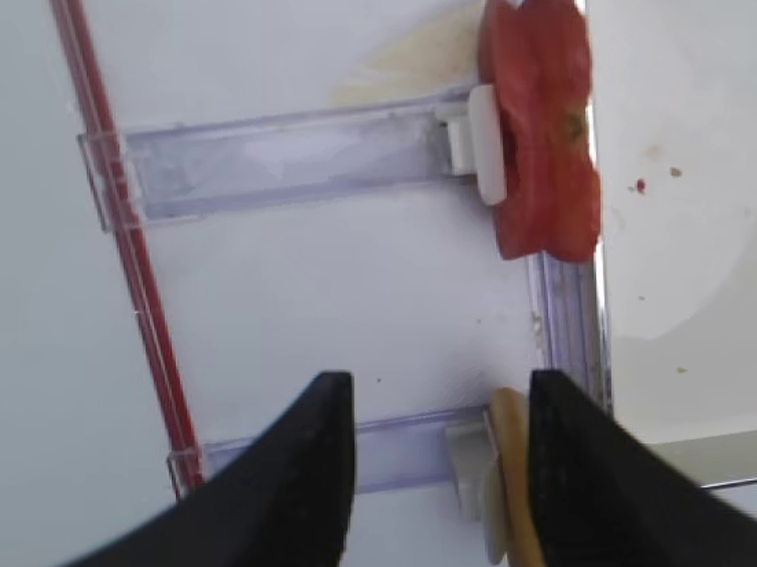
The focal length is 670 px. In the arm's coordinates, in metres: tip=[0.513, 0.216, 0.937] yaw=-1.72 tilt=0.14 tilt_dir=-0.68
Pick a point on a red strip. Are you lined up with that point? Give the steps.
Red strip: at (157, 331)
Where the gripper would land: (408, 235)
Offset right in the image ≈ -0.104 m
Offset up in the image ≈ -0.039 m
Image right, in the arm's axes = (cos(yaw), sin(yaw)) = (cos(-1.72), sin(-1.72)) = (-0.149, -0.989)
Image up, in the arm's axes = (-sin(yaw), cos(yaw)) = (0.989, -0.149)
Move = offset right × image right + offset up × image up = -0.104 × (-0.149, -0.989) + (-0.039) × (0.989, -0.149) = (-0.023, 0.109) m
Target = tip + move = (0.513, 0.216) + (-0.023, 0.109) = (0.490, 0.325) m
Length of the move = √((-0.023)² + 0.109²) = 0.111 m
Lined up (within 0.02 m)? 0.111 ≥ 0.02, so no
